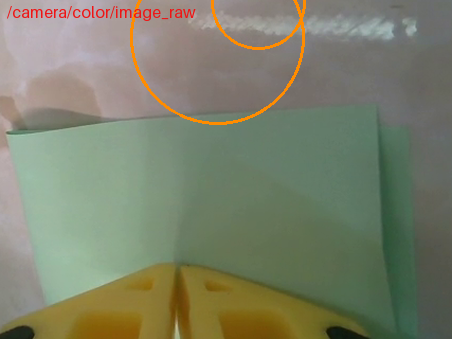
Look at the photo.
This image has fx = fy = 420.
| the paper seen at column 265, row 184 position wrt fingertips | Right by 14 millimetres, up by 31 millimetres, back by 8 millimetres. |
